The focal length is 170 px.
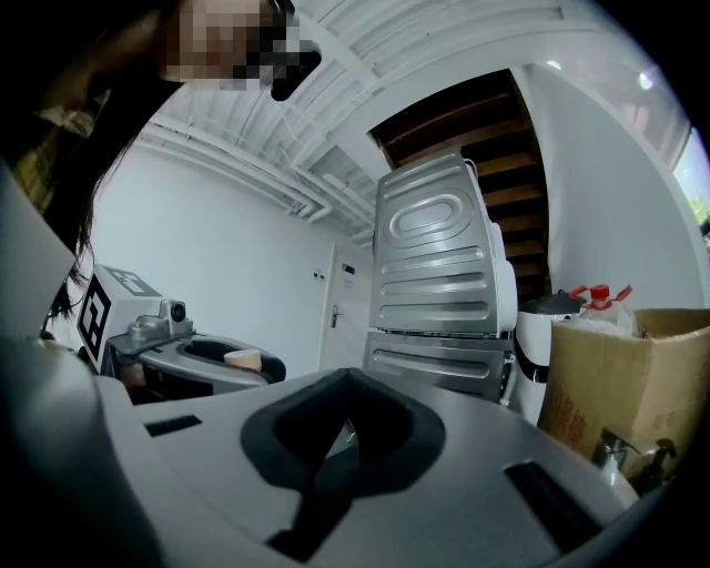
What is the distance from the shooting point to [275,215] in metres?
1.814

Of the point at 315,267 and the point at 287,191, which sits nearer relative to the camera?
the point at 287,191

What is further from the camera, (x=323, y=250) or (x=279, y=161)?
(x=323, y=250)

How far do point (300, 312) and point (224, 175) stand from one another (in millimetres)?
1794

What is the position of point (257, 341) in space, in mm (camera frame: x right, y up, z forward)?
(-979, -552, 1565)

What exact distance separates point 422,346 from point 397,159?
1.574 metres

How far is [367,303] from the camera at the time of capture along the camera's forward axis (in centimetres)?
281.2

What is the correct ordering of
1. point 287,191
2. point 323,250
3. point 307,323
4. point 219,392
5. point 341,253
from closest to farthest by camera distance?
point 219,392 < point 287,191 < point 307,323 < point 323,250 < point 341,253

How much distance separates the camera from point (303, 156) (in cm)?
123.7

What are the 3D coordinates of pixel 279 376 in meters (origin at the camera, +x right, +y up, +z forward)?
(-0.066, -0.080, 0.134)

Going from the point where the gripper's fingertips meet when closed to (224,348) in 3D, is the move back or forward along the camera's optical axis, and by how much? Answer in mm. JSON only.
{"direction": "forward", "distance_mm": 27}

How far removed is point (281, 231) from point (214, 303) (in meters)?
1.078

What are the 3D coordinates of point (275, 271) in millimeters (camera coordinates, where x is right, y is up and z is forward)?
(-862, 186, 1782)

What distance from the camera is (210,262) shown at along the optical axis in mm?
1292

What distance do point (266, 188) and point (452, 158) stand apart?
1866 millimetres

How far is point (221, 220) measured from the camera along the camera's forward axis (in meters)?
1.366

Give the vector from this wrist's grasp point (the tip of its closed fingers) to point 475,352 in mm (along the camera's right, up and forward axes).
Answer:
(359, -132, 296)

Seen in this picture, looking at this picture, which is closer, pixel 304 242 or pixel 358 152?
pixel 358 152

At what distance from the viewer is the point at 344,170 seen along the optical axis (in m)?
1.663

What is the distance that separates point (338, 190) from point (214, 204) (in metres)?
1.321

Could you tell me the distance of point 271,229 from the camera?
1767mm

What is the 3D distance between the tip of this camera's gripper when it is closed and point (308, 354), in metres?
2.093

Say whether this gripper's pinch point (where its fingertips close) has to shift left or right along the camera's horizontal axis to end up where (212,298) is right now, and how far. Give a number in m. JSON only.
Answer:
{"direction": "left", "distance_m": 1.290}

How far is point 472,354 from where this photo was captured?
40.7cm

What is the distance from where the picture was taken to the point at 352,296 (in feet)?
8.462

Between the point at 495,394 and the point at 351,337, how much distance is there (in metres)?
2.230

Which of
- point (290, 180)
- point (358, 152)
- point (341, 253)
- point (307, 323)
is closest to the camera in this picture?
point (358, 152)
